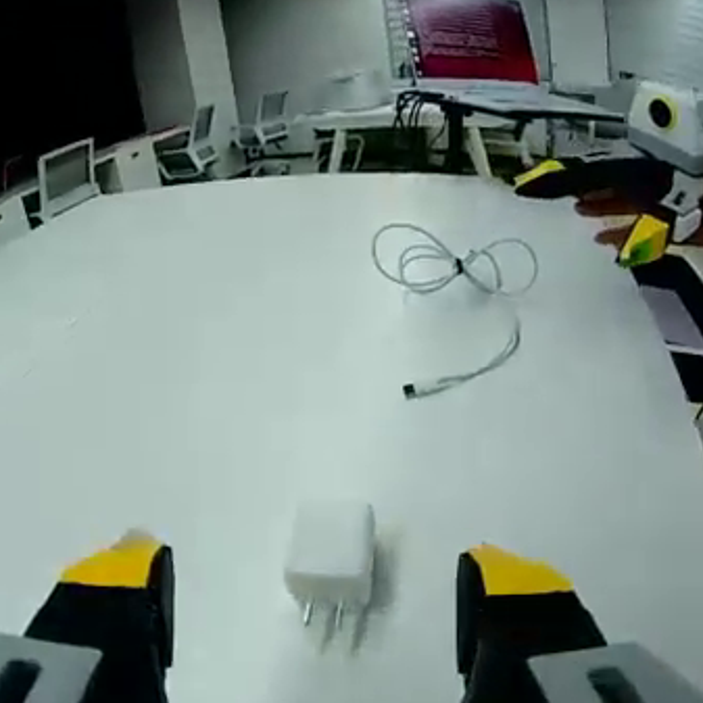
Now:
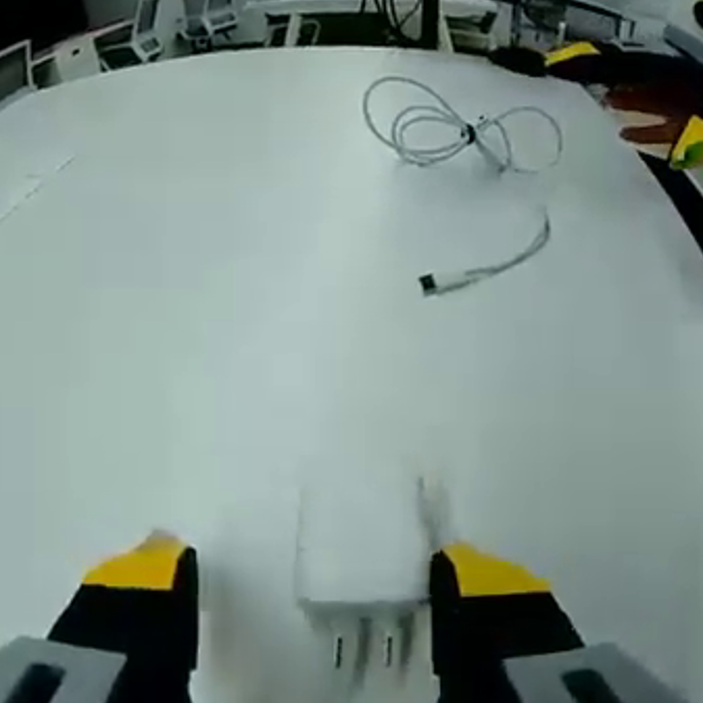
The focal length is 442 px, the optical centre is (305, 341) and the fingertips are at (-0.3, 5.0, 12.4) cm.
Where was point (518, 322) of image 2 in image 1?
[479, 415]
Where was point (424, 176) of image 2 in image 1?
[423, 301]
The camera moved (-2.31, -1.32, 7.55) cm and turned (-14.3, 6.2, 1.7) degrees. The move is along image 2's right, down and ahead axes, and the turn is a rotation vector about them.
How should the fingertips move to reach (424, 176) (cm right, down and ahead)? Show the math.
Match in image 1: (423, 301)
Lens distortion: too large to triangulate
Depth by eye ≈ 28.6 cm
Right of the camera ≈ 8.3 cm
Down from the camera ≈ -11.5 cm
From the fingertips = (right, down, depth) - fingertips = (8.3, -11.5, 28.6) - (-0.3, 5.0, 12.4) = (8.6, -16.5, 16.2) cm
If I closed now, would that point be between the fingertips? no
